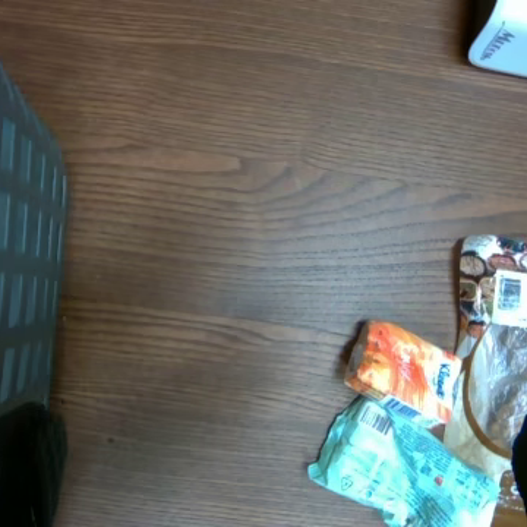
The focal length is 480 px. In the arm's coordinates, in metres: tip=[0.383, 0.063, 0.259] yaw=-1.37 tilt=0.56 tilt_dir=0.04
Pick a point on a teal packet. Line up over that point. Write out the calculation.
Teal packet: at (387, 466)
Going straight down, the gripper lands at: (249, 342)
Gap right in the image ≈ 0.098 m
Gap up in the image ≈ -0.085 m
Image right, in the arm's axes = (cos(yaw), sin(yaw)) = (cos(-1.37), sin(-1.37)) = (0.199, -0.980)
Image up, in the arm's axes = (-sin(yaw), cos(yaw)) = (0.980, 0.199)
Move = gap right × image right + gap up × image up = 0.098 × (0.199, -0.980) + (-0.085) × (0.980, 0.199) = (-0.064, -0.113) m
Goal = tip + move = (0.383, 0.063) + (-0.064, -0.113) = (0.319, -0.050) m
Distance to move = √((-0.064)² + (-0.113)²) = 0.130 m
Already lined up (within 0.02 m)? 0.130 ≥ 0.02, so no
